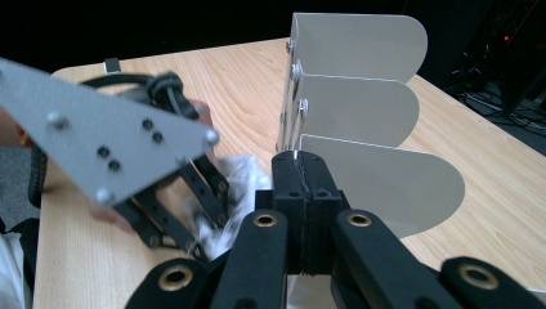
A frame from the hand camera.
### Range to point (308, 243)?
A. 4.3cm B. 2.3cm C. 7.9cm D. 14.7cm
C

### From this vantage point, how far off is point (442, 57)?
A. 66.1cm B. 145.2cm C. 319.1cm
B

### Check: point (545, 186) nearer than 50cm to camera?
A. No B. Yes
B

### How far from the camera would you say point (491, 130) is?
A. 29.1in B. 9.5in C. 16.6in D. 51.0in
C

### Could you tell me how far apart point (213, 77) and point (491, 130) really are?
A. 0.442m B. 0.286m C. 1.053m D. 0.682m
A

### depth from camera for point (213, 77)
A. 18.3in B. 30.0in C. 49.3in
A

